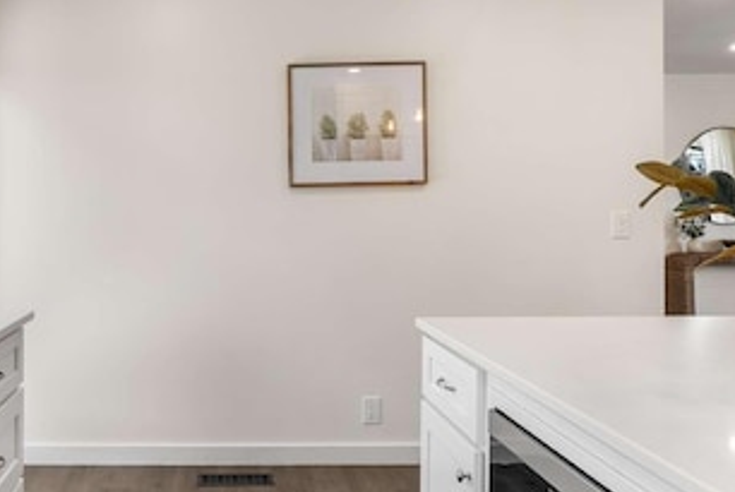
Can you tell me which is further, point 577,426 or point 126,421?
point 126,421

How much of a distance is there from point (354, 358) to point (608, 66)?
1866 millimetres

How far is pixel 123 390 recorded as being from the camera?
10.5 ft

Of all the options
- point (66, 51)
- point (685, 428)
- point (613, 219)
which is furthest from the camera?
point (613, 219)

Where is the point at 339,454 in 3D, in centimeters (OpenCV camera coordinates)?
(-16, 99, 343)

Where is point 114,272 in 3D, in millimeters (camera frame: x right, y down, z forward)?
(-1212, 128, 3186)

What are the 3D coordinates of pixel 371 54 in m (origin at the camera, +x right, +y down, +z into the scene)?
(0.00, -0.93, 3.43)

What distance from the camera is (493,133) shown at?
3572mm

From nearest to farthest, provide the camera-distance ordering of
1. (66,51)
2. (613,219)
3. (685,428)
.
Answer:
(685,428) < (66,51) < (613,219)

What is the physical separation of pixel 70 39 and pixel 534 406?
2.69 meters

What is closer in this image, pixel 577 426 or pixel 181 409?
pixel 577 426

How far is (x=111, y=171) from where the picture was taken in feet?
10.4

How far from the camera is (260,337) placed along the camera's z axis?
3347mm

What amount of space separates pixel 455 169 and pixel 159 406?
1.83 m

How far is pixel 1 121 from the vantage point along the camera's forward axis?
3.04 m

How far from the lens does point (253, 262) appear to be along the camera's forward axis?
3331mm

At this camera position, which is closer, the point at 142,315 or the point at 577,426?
the point at 577,426

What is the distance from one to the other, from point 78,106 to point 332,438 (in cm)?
200

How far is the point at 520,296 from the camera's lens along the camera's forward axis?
363cm

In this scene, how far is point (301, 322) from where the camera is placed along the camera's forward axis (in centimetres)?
339

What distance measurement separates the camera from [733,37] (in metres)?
5.67

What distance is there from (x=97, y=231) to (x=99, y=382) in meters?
0.72

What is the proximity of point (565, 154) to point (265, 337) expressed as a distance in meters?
1.69
